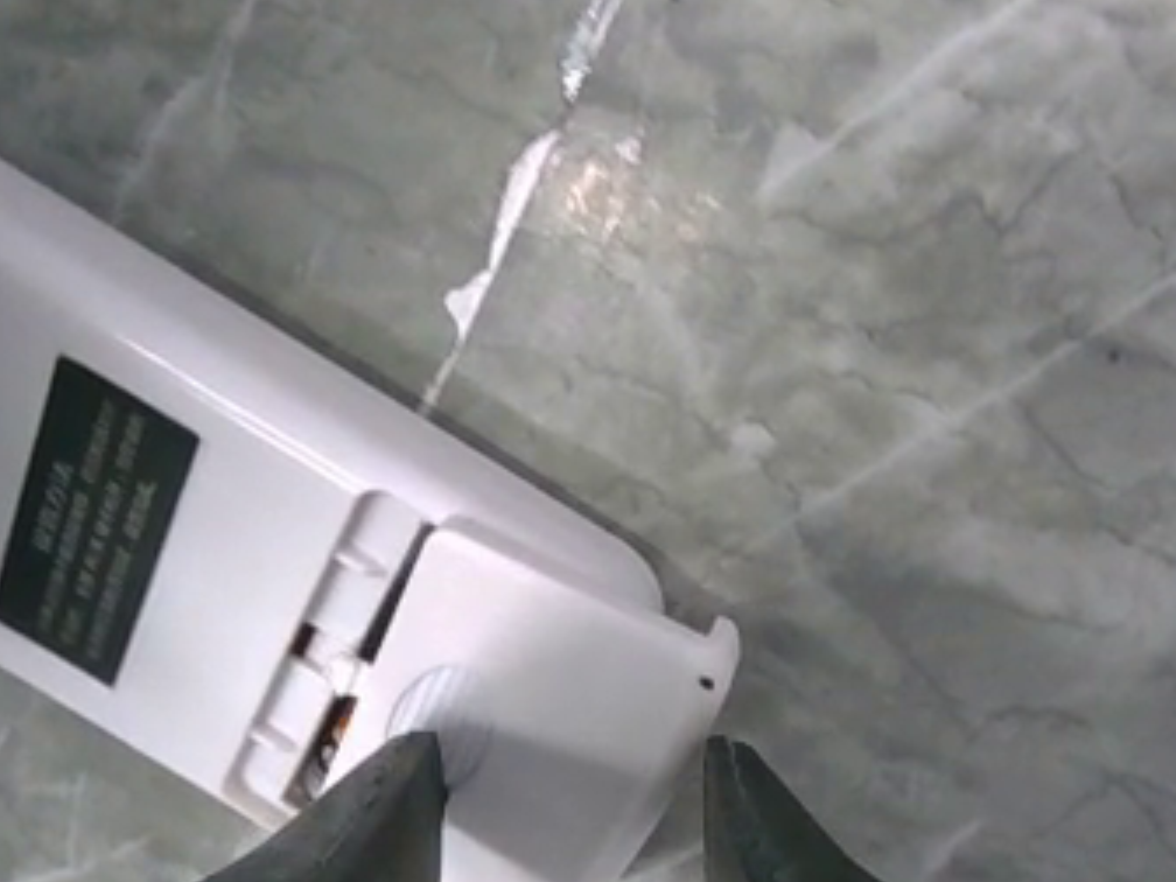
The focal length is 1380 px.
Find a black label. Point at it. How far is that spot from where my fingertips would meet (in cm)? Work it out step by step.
Where the fingertips would meet: at (566, 768), depth ≈ 14.9 cm
Black label: at (106, 481), depth ≈ 14.6 cm
Ahead = object depth - fingertip depth = 14.6 - 14.9 = -0.3 cm
Right of the fingertips ≈ -4.9 cm
Down from the fingertips ≈ -3.1 cm
Straight-line distance = sqrt(ahead^2 + right^2 + down^2) = sqrt((-0.3)^2 + (-4.9)^2 + (-3.1)^2) = 5.8 cm
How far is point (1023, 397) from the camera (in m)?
0.134
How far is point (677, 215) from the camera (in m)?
0.136
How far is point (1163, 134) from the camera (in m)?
0.121
